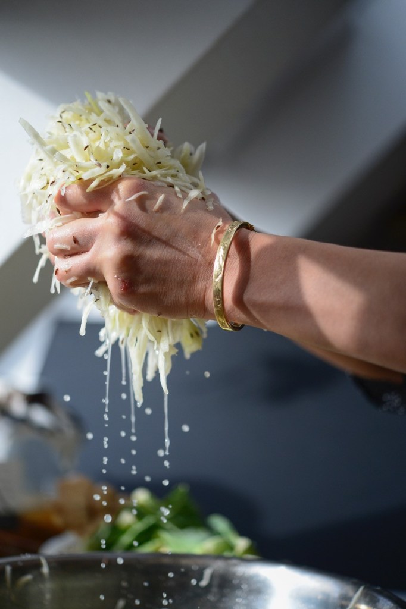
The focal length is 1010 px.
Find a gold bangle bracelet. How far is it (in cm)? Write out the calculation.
Location: (221, 273)
Opposite edges: (220, 327), (232, 222)
Apparent size = √((232 - 220)² + (327 - 222)²) = 106 px
True size ≈ 6.3 cm
Distance from the camera = focal length × true size / apparent size = 1010 × 6.3 / 106 = 60.0 cm
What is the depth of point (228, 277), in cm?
59.8
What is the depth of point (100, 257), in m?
0.628
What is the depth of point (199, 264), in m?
0.611
